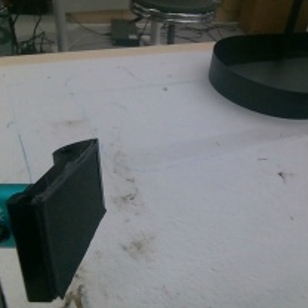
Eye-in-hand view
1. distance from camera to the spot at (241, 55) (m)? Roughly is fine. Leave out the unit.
0.40
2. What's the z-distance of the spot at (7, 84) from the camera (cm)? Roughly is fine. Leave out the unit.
32
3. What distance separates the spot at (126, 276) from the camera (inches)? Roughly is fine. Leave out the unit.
7
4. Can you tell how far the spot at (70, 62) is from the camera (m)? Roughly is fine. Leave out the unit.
0.37
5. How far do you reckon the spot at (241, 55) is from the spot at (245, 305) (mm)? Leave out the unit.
327
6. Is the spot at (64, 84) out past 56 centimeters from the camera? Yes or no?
No
